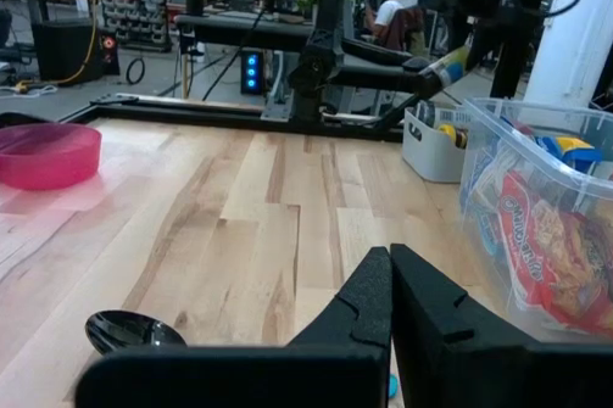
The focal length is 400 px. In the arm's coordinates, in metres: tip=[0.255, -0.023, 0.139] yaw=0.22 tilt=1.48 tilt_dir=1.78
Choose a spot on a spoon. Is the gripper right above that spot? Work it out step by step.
Spoon: pixel (120, 329)
Where the gripper would land: below the picture
Offset right in the picture ≈ -0.140 m
Offset up in the picture ≈ 0.094 m
Picture right, in the arm's axes = (cos(yaw), sin(yaw)) = (cos(0.22), sin(0.22)) = (0.976, 0.218)
Picture up, in the arm's axes = (-sin(yaw), cos(yaw)) = (-0.218, 0.976)
Move = offset right · picture right + offset up · picture up = -0.140 · (0.976, 0.218) + 0.094 · (-0.218, 0.976) = (-0.157, 0.061) m
Goal = tip + move = (0.255, -0.023) + (-0.157, 0.061) = (0.098, 0.038) m
Distance to move = √((-0.157)² + 0.061²) = 0.168 m
Lined up (within 0.02 m)? 0.168 ≥ 0.02, so no
